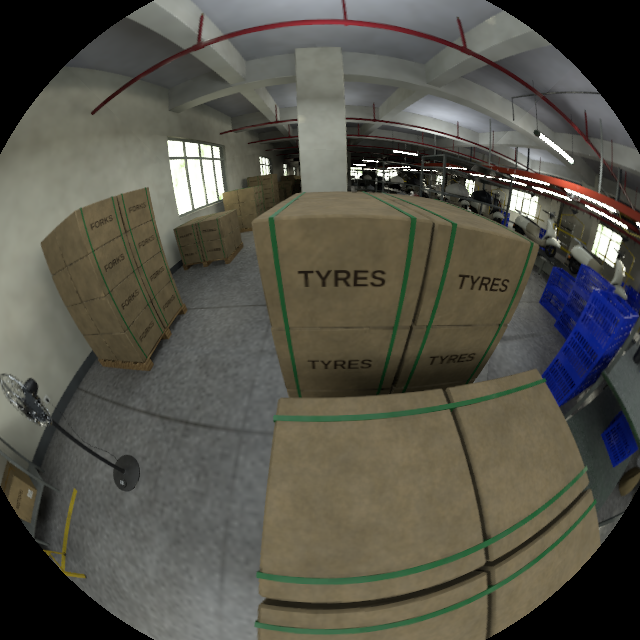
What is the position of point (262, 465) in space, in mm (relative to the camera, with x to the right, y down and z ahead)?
(-369, 934, 1144)

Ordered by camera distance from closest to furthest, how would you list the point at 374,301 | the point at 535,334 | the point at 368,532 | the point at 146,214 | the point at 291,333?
the point at 368,532 → the point at 374,301 → the point at 291,333 → the point at 146,214 → the point at 535,334

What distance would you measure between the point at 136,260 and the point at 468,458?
8.867ft

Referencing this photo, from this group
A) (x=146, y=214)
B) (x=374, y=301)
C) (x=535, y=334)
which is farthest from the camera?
(x=535, y=334)

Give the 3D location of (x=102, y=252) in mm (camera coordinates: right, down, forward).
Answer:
(-1844, -572, 1111)

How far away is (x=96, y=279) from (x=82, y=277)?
0.780 ft

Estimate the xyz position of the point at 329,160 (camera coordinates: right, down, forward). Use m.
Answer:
(0.171, -2.875, 3.181)

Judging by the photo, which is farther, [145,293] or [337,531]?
[145,293]

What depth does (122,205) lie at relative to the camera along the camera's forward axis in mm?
1240

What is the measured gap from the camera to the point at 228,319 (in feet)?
7.886

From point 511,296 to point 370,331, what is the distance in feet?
2.101

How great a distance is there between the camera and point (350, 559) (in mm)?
229

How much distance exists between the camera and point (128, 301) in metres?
1.498

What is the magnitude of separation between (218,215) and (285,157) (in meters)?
18.163

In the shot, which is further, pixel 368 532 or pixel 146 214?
pixel 146 214

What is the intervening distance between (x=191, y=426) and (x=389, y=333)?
1.566m

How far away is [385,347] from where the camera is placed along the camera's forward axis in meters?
0.835

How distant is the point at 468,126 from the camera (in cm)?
451.7

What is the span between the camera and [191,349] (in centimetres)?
201.0

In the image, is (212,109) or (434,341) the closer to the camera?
(434,341)

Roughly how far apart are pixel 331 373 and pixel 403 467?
22.86 inches

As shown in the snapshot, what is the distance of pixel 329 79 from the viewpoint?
83.42 inches

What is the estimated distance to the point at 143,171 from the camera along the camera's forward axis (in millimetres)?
2316
